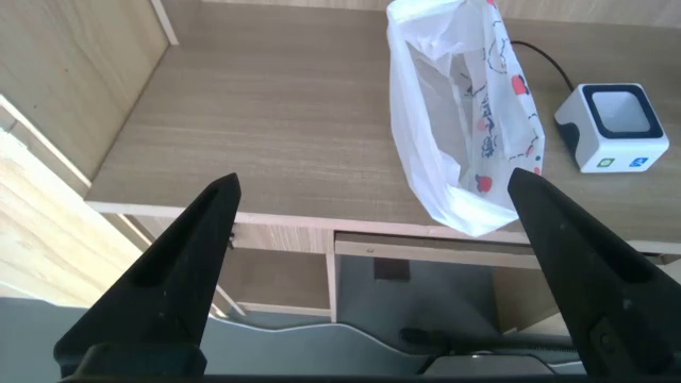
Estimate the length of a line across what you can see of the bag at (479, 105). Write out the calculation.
Actual size ~ 17.0 cm
Edges: (391, 132), (529, 90)
Apparent size = sqrt((529 - 391)**2 + (132 - 90)**2) = 144 px
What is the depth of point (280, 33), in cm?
63.7
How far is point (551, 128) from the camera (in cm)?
52.6
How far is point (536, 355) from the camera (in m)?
1.006
